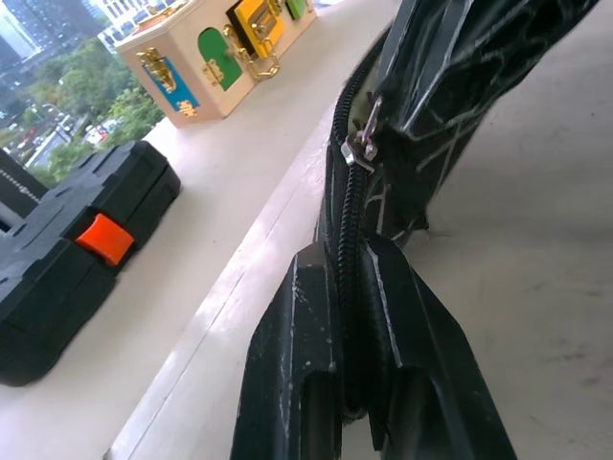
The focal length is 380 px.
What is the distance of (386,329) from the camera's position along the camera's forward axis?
0.061m

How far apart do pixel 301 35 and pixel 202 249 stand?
40.8 cm

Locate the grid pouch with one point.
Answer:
[450,87]

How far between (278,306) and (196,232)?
10.46 inches

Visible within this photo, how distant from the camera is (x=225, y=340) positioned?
216mm

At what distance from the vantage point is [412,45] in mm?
76

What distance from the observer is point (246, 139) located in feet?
1.299

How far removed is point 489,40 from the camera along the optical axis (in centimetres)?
6.8

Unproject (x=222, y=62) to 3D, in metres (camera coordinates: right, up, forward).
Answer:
(-0.101, 0.204, 0.449)

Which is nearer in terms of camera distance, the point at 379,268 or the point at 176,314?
the point at 379,268

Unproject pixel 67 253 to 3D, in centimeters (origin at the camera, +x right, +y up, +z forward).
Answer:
(-17.3, -1.5, 27.0)

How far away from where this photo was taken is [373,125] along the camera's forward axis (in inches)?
3.27

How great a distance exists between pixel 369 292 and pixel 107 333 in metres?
0.267

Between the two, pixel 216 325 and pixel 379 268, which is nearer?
pixel 379 268

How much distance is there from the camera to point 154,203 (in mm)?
337

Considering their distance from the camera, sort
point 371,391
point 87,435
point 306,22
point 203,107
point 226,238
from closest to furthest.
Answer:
point 371,391 < point 87,435 < point 226,238 < point 203,107 < point 306,22

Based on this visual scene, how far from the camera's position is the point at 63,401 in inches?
9.69

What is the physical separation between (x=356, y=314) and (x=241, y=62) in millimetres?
467
